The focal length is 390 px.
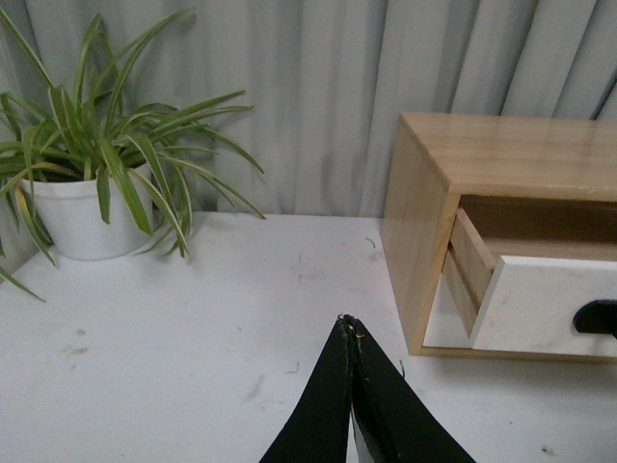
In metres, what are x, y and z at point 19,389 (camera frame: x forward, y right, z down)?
(0.379, -0.287, 0.151)

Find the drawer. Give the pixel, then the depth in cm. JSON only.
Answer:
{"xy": [544, 305], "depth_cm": 25.7}

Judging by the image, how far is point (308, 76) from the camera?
577mm

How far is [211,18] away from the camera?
543 millimetres

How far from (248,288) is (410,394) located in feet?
1.54

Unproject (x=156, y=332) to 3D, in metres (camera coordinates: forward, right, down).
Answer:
(0.454, -0.179, 0.112)

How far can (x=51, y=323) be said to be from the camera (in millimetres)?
457

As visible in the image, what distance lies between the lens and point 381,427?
2.56 inches

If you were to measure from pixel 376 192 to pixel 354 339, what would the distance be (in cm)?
61.2

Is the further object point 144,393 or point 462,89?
point 462,89

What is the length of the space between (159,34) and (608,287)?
24.42 inches

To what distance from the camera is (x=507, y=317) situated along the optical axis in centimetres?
26.5

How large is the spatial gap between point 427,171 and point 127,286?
41.2cm

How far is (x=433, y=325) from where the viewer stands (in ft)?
1.33

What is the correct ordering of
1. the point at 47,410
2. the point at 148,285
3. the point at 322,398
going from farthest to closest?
the point at 148,285, the point at 47,410, the point at 322,398

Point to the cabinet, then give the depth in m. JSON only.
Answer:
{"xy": [425, 221], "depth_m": 0.390}

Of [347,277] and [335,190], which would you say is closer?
[347,277]

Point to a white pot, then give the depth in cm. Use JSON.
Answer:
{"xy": [82, 217], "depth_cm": 51.4}

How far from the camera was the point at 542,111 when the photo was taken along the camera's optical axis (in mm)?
574

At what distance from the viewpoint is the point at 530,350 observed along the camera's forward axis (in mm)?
280
